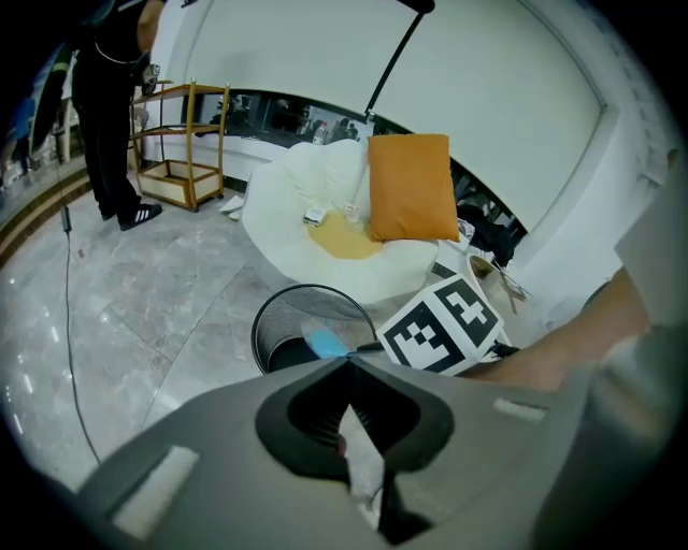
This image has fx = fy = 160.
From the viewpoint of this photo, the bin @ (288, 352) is 46 cm away.
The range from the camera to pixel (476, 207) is 136 cm.
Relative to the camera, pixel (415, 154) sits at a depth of 57 cm.
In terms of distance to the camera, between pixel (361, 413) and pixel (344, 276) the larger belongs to pixel (344, 276).
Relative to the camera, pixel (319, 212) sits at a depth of 62 cm.
